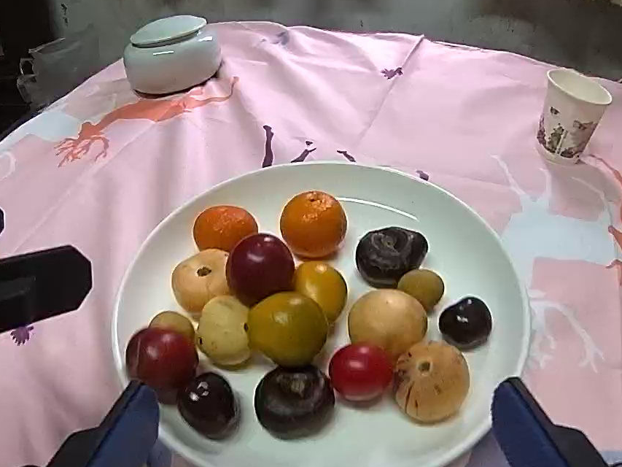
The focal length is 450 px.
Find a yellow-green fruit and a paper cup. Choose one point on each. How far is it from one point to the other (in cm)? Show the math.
Yellow-green fruit: pixel (287, 324), depth ≈ 22.4 cm
Paper cup: pixel (574, 100), depth ≈ 35.9 cm
Gap in the image plane ≈ 31.4 cm
Depth gap = 35.9 − 22.4 = 13.5 cm
Straight-line distance = √(gap in the image plane² + depth gap²) = √(31.4² + 13.5²) = 34.2 cm
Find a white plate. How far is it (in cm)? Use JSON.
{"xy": [368, 452], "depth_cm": 22.0}
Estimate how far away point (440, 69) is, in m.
0.563
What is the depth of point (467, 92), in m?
0.519
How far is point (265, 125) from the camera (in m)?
0.449
